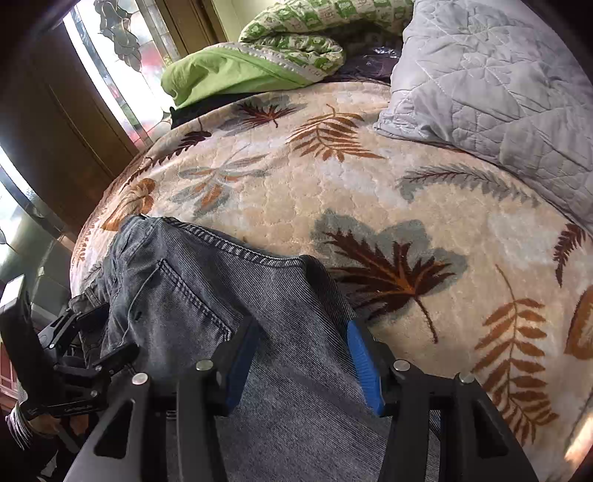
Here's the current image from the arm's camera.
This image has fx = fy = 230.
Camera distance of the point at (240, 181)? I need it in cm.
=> around 27.4 cm
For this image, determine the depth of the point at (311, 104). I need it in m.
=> around 0.351 m
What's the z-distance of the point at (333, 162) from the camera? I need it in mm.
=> around 265 mm
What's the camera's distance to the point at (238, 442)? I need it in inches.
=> around 4.7 in
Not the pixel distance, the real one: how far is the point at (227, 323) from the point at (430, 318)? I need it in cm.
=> around 16.2 cm
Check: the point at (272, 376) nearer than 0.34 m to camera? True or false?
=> true
